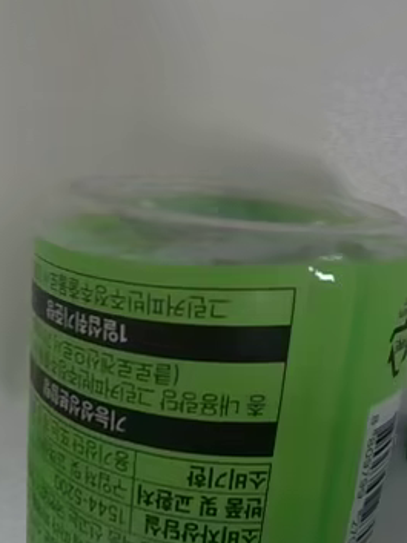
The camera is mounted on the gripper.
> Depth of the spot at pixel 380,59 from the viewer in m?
Estimated at 0.117 m.
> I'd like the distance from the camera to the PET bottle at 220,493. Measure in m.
Approximately 0.079 m.
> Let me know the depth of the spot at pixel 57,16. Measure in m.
Looks like 0.125 m.
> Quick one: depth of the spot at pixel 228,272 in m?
Looks like 0.072 m.
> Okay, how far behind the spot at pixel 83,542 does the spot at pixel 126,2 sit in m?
Around 0.034 m, I think.
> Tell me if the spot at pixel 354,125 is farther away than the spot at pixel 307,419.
Yes
